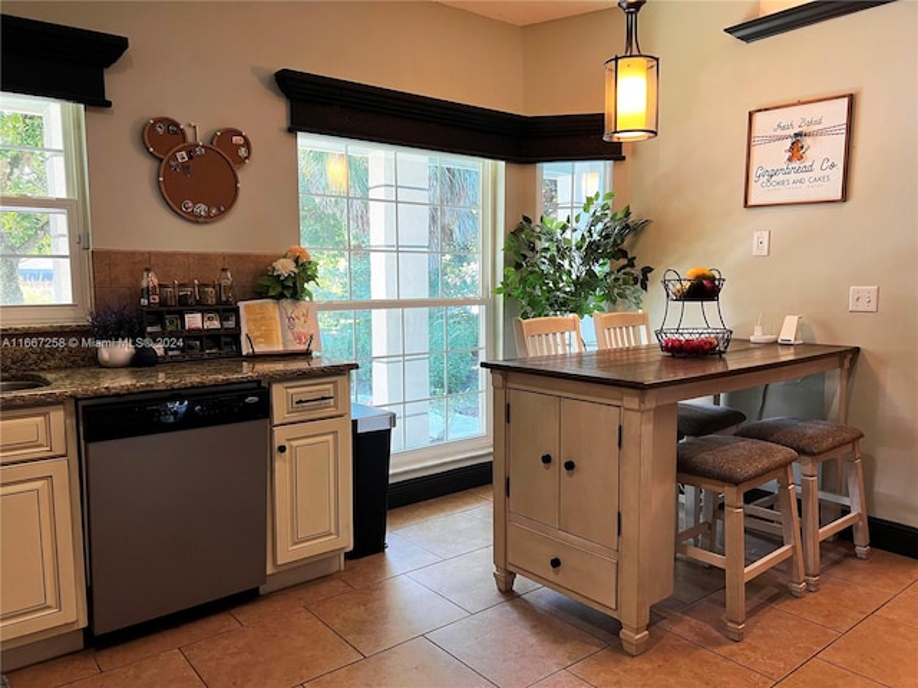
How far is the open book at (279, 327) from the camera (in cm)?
286.5
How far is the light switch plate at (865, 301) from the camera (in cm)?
294.1
